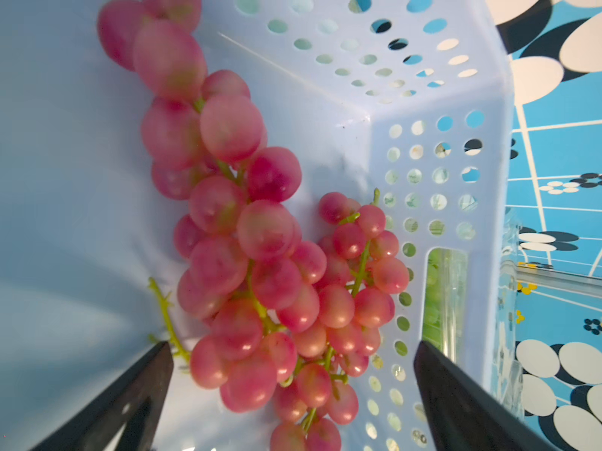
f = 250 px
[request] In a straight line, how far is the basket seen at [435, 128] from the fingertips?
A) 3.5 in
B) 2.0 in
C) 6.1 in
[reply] C
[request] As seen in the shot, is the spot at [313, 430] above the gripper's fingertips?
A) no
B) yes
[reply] A
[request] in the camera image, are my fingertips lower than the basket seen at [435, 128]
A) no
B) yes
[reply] B
